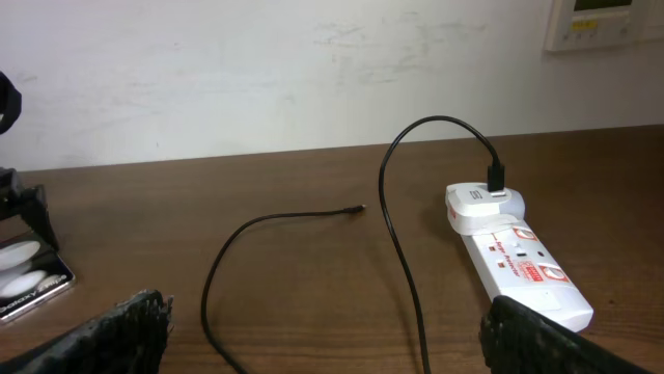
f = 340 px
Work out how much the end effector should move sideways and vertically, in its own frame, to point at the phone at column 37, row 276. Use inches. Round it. Left: 13 in, then down: 7 in
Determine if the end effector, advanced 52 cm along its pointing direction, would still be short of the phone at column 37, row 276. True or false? False
